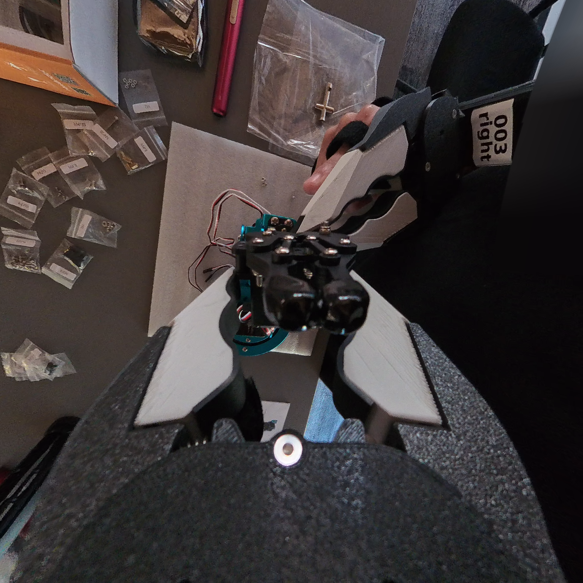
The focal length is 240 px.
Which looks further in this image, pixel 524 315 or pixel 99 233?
pixel 99 233

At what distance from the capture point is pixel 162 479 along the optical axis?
47mm

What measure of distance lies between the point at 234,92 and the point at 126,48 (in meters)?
0.13

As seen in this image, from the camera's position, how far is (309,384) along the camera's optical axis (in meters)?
0.49

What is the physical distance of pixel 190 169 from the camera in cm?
34.1

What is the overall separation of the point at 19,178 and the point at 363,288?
45.7 centimetres

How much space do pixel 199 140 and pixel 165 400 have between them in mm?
369

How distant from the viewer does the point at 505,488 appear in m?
0.05

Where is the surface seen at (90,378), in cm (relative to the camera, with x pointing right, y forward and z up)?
(-32.7, 39.8, -14.2)

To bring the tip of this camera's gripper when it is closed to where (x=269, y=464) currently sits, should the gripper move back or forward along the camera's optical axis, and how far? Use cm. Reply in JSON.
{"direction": "back", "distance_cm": 10.3}

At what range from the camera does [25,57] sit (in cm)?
22.2

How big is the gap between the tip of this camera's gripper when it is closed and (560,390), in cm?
18.6

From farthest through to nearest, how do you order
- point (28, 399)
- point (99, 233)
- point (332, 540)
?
point (28, 399) → point (99, 233) → point (332, 540)

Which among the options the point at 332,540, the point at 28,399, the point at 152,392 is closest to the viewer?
the point at 332,540

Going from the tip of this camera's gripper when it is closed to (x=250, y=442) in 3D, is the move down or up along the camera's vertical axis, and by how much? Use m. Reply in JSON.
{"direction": "down", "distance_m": 0.047}

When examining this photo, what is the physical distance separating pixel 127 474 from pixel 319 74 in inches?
17.68

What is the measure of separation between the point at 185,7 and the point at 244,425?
23.72 inches

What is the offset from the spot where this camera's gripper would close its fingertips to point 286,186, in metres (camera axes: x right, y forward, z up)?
(-0.007, 0.219, 0.145)

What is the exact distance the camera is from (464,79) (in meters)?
0.96

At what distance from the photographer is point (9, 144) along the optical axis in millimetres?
299

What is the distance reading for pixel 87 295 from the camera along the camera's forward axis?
0.36 meters

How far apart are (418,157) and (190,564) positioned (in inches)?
8.52

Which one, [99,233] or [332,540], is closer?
[332,540]

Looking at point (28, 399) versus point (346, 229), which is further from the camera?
point (28, 399)

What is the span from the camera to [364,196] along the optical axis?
0.15m

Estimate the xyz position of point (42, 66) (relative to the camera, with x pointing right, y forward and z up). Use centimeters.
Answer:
(-23.5, 23.1, 21.3)

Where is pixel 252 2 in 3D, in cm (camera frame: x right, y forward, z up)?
(-4.9, 30.4, 35.9)
